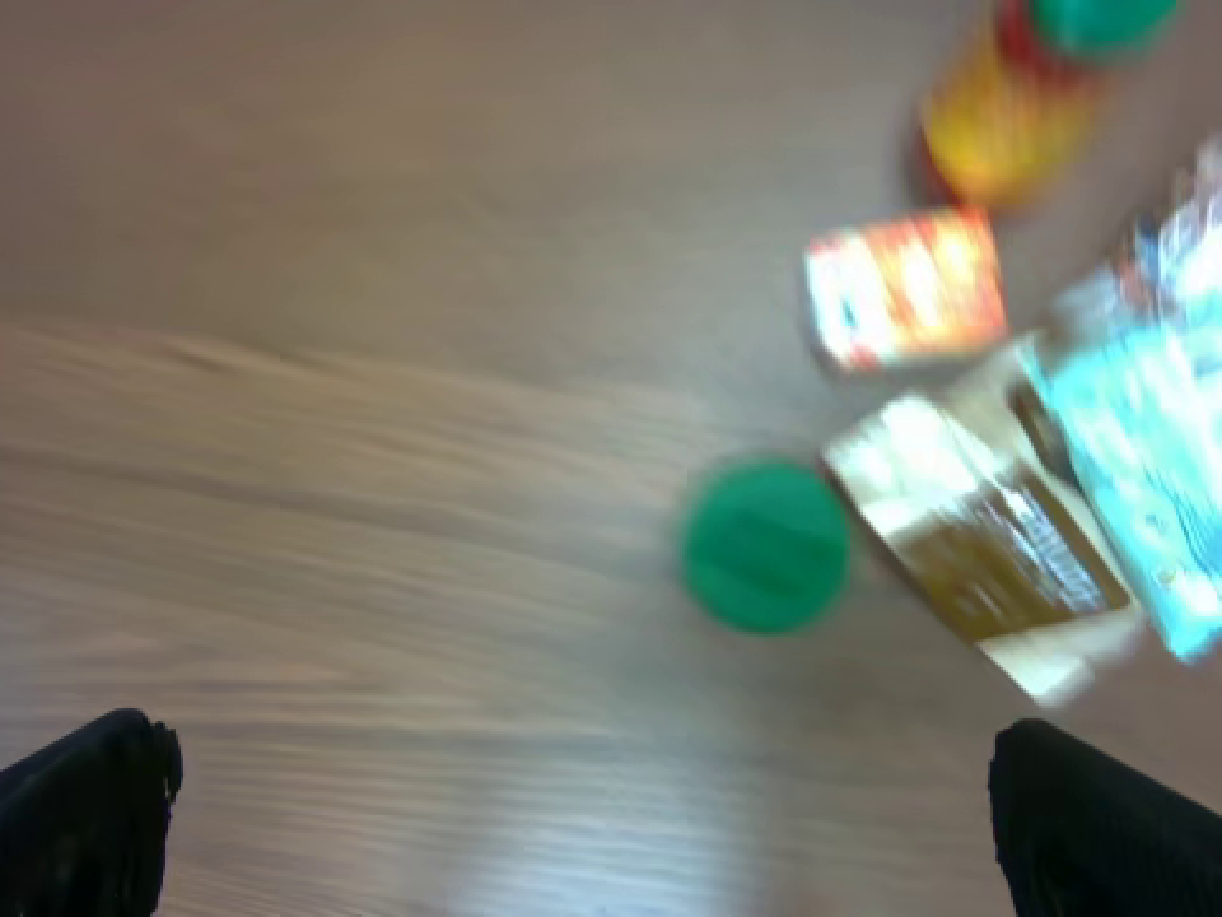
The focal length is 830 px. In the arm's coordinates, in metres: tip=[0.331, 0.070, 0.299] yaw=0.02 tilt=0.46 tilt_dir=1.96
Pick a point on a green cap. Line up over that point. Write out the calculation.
Green cap: pixel (767, 531)
Where the gripper would land: (704, 543)
Error right in the image: about 0.024 m
Error up in the image: about 0.005 m
Image right, in the arm's axes = (cos(yaw), sin(yaw)) = (cos(0.02), sin(0.02)) = (1.000, 0.020)
Image up, in the arm's axes = (-sin(yaw), cos(yaw)) = (-0.020, 1.000)
Move = error right * image right + error up * image up = 0.024 * (1.000, 0.020) + 0.005 * (-0.020, 1.000) = (0.024, 0.005) m
Goal = tip + move = (0.331, 0.070) + (0.024, 0.005) = (0.355, 0.075) m
Length of the move = sqrt(0.024^2 + 0.005^2) = 0.025 m
Lined up before moving (within 0.02 m)? 0.025 >= 0.02, so no
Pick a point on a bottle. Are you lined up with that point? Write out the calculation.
Bottle: pixel (1009, 110)
Where the gripper would land: (704, 543)
Error right in the image: about 0.111 m
Error up in the image: about 0.162 m
Image right, in the arm's axes = (cos(yaw), sin(yaw)) = (cos(0.02), sin(0.02)) = (1.000, 0.020)
Image up, in the arm's axes = (-sin(yaw), cos(yaw)) = (-0.020, 1.000)
Move = error right * image right + error up * image up = 0.111 * (1.000, 0.020) + 0.162 * (-0.020, 1.000) = (0.108, 0.164) m
Goal = tip + move = (0.331, 0.070) + (0.108, 0.164) = (0.439, 0.234) m
Length of the move = sqrt(0.108^2 + 0.164^2) = 0.196 m
Lined up (within 0.02 m)? 0.196 >= 0.02, so no
